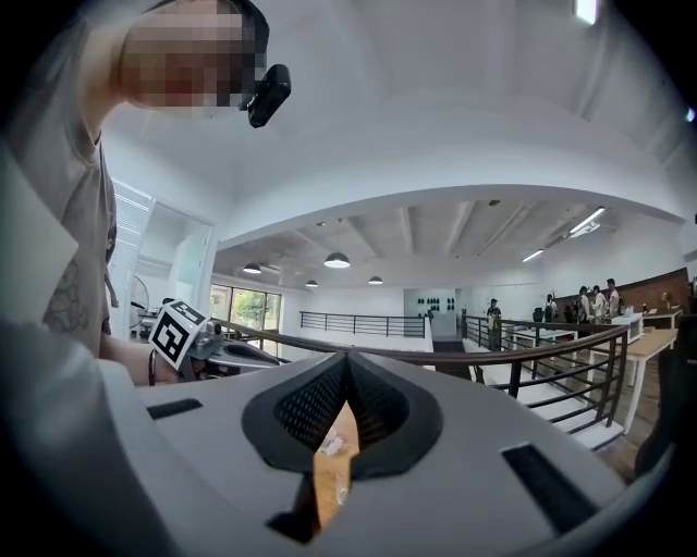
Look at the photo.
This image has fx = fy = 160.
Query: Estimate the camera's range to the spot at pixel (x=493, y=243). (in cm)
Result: It's about 406.7 cm away.
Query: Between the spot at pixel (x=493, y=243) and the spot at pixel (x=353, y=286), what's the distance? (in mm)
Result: Just about 5341 mm.
